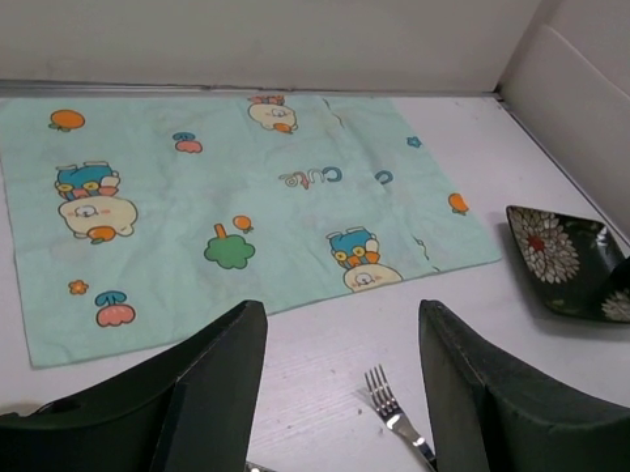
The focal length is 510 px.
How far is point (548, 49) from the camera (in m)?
0.961
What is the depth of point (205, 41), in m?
0.699
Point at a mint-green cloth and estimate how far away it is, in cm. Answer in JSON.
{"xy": [162, 212], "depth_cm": 56.0}
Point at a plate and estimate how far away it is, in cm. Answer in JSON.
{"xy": [571, 255], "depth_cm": 73.2}
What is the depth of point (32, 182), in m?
0.530
